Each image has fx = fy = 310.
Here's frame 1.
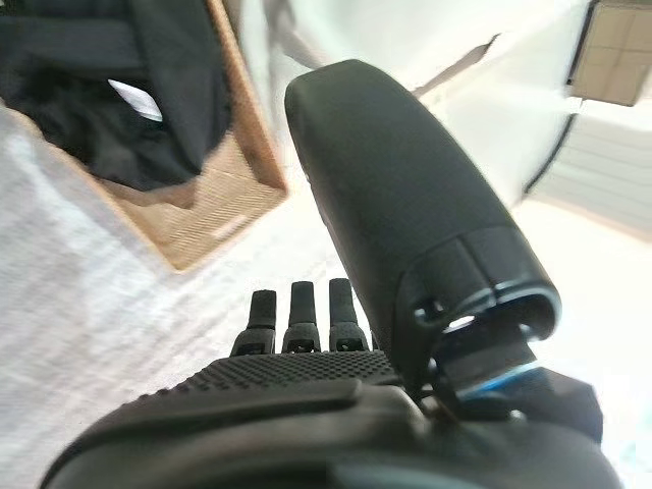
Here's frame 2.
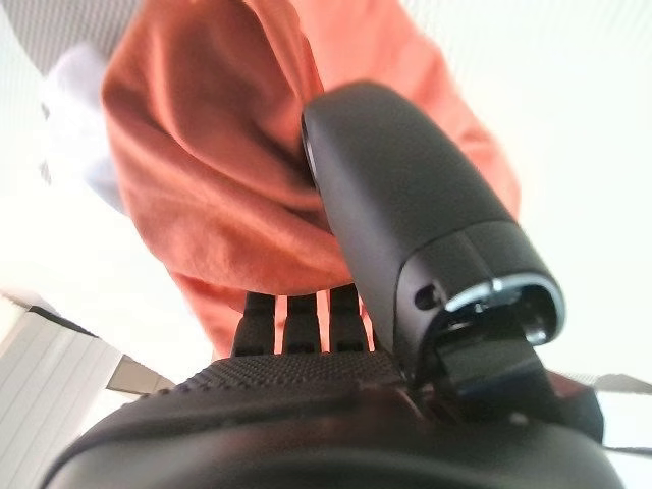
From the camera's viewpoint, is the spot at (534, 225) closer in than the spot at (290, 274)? No
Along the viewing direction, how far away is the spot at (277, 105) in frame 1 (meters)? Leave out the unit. 0.5
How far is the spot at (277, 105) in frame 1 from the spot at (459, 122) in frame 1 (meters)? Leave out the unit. 1.4
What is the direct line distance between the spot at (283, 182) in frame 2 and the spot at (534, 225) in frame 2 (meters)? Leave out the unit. 0.2
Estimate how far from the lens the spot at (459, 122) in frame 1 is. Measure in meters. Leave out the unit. 1.6
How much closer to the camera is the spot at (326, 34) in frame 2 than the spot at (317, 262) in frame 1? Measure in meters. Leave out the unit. 1.3
